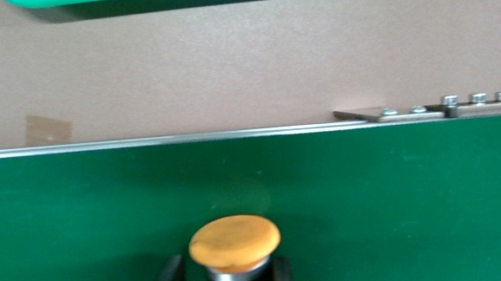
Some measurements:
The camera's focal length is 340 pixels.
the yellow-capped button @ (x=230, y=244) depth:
13.7cm
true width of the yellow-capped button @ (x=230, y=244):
3.7cm
